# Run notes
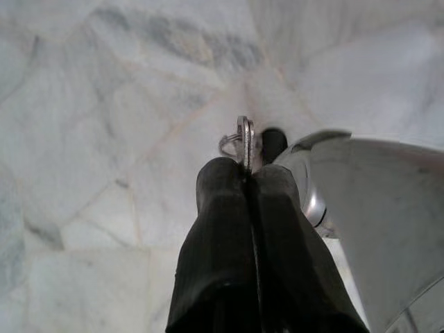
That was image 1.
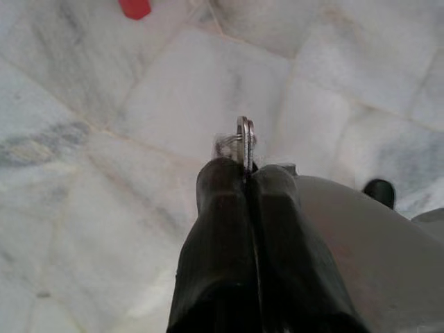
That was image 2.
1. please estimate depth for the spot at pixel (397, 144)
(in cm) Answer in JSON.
{"result_cm": 62}
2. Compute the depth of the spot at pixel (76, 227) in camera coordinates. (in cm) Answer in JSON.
{"result_cm": 67}
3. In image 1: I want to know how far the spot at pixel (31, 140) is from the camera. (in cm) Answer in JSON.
{"result_cm": 67}
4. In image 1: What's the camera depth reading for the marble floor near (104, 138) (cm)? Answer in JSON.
{"result_cm": 66}
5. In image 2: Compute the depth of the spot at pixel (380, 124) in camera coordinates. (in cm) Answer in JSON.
{"result_cm": 62}
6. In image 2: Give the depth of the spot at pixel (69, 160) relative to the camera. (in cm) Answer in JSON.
{"result_cm": 66}
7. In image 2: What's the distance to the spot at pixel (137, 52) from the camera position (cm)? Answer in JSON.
{"result_cm": 64}
